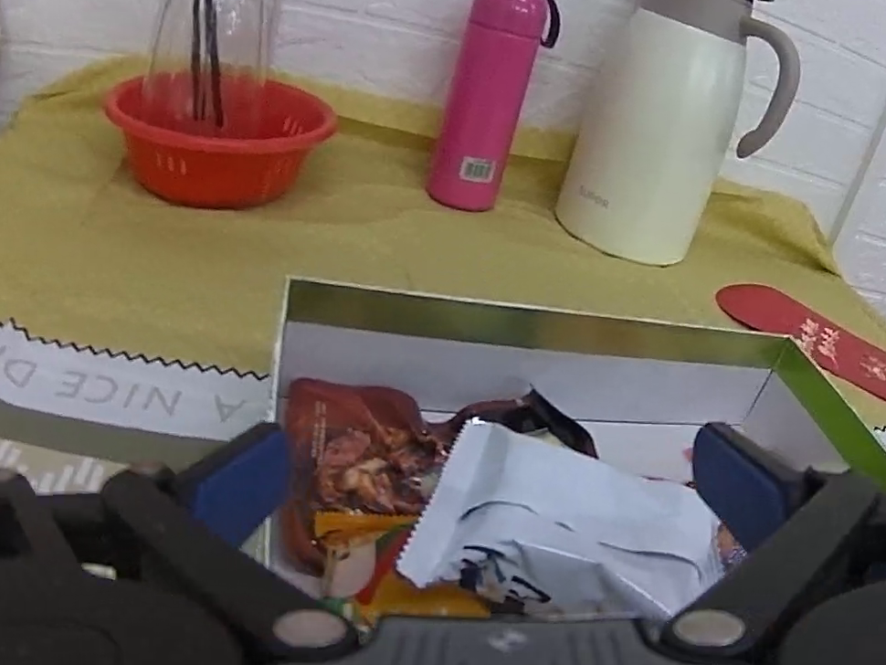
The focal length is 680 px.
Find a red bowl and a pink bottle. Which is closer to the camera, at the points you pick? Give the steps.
Red bowl: at (189, 170), depth ≈ 42.6 cm
Pink bottle: at (509, 14), depth ≈ 51.8 cm
Depths: 42.6 < 51.8
Closer to the camera: red bowl
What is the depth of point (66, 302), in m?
0.315
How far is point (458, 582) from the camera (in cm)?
18.6
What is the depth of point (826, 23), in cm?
64.2
